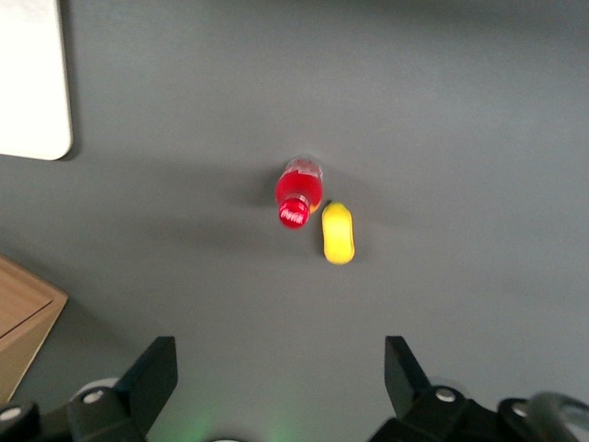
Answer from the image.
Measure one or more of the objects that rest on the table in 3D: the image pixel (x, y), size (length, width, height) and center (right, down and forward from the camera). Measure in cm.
1. red bottle: [299, 191]; [4.6, 4.4, 16.2]; [0.7, -4.1, 40.5] cm
2. yellow object: [337, 221]; [7.4, 3.8, 5.0]; [5.8, 1.3, 47.9] cm

